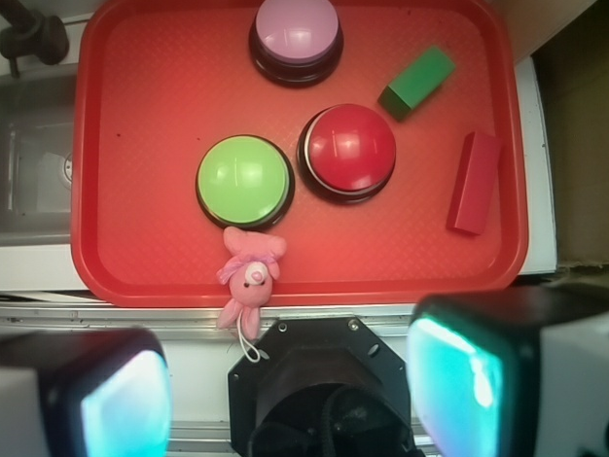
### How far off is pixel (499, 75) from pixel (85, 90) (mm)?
The distance is about 395 millimeters.

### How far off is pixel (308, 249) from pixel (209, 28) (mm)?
The distance is about 232 millimeters.

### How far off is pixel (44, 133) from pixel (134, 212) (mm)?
The distance is about 127 millimeters.

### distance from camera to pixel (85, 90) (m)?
Somewhere near 0.279 meters.

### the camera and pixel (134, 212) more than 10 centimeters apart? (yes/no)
yes

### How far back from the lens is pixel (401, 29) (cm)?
It's about 30.9 centimeters away.

